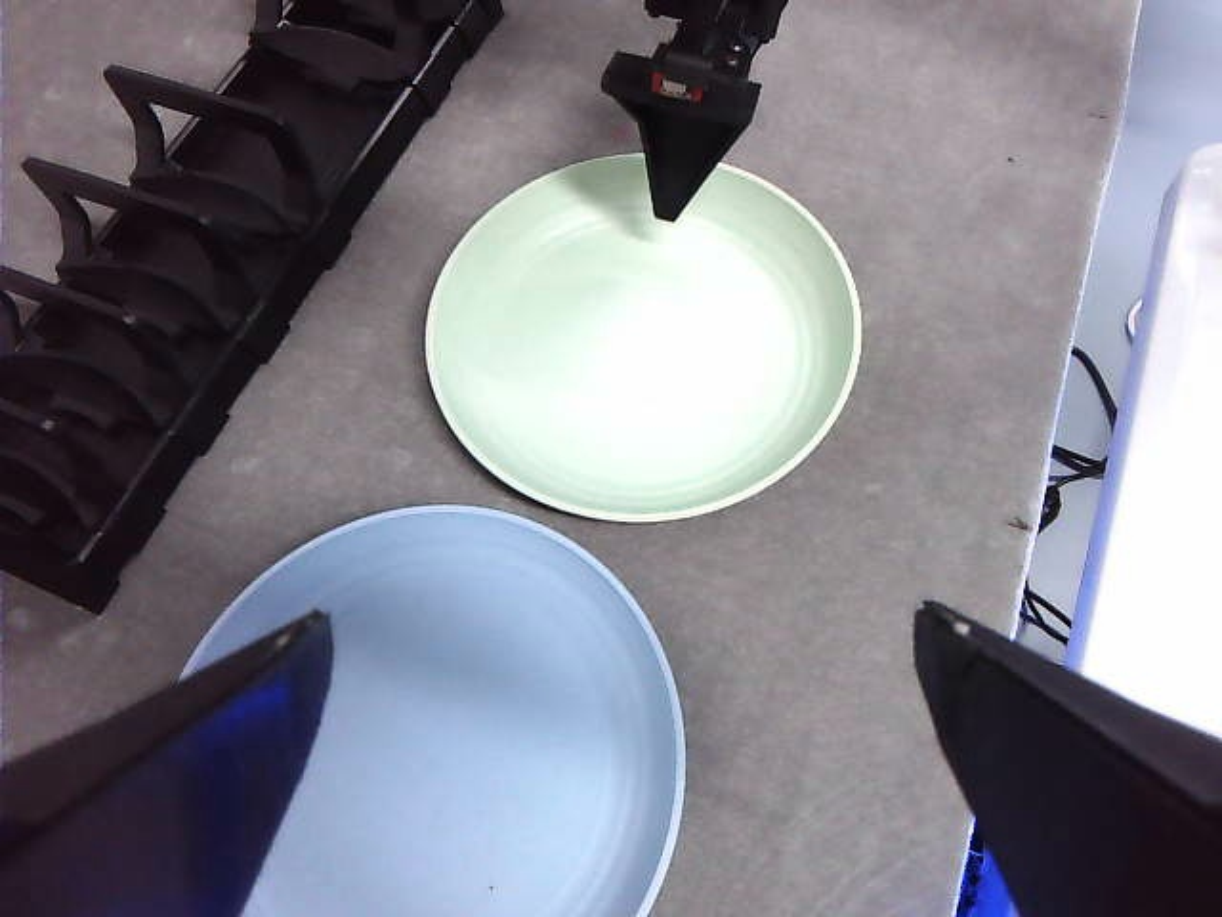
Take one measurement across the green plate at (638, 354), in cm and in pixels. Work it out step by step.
Actual size ≈ 20.2 cm
Edge pixels: (427, 309), (857, 370)
Apparent size = √((857 − 427)² + (370 − 309)²) = 434 px
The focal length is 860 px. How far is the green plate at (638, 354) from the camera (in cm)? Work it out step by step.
Depth = focal length × actual size / apparent size = 860 × 20.2 / 434 = 40.0 cm
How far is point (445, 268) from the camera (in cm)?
41.9
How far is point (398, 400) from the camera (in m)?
0.417
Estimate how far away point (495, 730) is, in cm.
34.2
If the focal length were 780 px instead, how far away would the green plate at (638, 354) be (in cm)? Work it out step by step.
Depth = focal length × actual size / apparent size = 780 × 20.2 / 434 = 36.3 cm
